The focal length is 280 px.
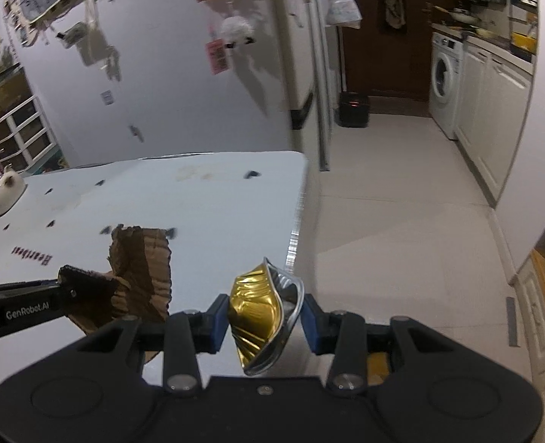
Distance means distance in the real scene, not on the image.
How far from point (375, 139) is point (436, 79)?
0.871m

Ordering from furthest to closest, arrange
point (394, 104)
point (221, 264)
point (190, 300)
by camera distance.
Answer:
1. point (394, 104)
2. point (221, 264)
3. point (190, 300)

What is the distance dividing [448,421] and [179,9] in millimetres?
939

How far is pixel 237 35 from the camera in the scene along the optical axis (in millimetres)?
625

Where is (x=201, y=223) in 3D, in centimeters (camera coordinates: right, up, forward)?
(-11.8, -0.3, 46.5)

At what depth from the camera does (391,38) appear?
2.139m

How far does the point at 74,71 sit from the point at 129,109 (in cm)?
32.6

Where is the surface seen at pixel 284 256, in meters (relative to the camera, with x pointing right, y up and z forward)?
(0.017, -0.048, 0.390)

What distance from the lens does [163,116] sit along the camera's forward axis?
91.3 centimetres

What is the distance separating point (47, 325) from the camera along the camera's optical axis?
34.4cm

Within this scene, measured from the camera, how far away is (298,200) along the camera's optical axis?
1.544ft

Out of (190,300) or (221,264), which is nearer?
(190,300)

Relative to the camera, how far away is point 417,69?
2.264 metres

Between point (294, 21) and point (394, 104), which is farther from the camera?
point (394, 104)

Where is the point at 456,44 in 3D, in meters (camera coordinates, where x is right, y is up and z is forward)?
(1.349, 1.311, 1.444)

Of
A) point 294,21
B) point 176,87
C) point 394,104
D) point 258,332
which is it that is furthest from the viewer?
point 394,104

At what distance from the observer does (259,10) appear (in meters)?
0.614

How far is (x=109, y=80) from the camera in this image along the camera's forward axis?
0.828 meters

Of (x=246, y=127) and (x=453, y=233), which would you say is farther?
(x=453, y=233)

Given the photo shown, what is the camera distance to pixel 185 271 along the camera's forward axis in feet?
1.301

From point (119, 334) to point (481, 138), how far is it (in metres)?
1.987

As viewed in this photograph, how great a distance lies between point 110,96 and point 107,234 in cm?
70.1

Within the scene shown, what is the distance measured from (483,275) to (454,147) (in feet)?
3.989
